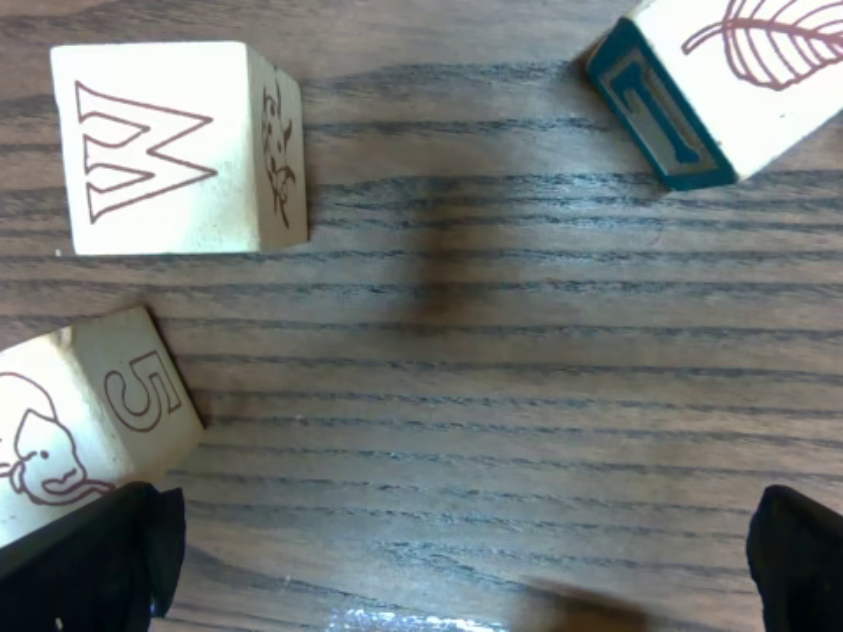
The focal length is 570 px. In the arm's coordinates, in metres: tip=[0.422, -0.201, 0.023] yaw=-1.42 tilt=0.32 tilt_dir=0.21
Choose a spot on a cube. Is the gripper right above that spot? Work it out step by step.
Cube: at (180, 111)
Going straight down, the gripper lands at: (443, 457)
Offset right in the image ≈ -0.039 m
Offset up in the image ≈ 0.065 m
Image right, in the arm's axes = (cos(yaw), sin(yaw)) = (cos(-1.42), sin(-1.42)) = (0.150, -0.989)
Image up, in the arm's axes = (-sin(yaw), cos(yaw)) = (0.989, 0.150)
Move = offset right × image right + offset up × image up = -0.039 × (0.150, -0.989) + 0.065 × (0.989, 0.150) = (0.058, 0.048) m
Goal = tip + move = (0.422, -0.201) + (0.058, 0.048) = (0.480, -0.153) m
Distance to move = √(0.058² + 0.048²) = 0.075 m
Lined up (within 0.02 m)? 0.075 ≥ 0.02, so no
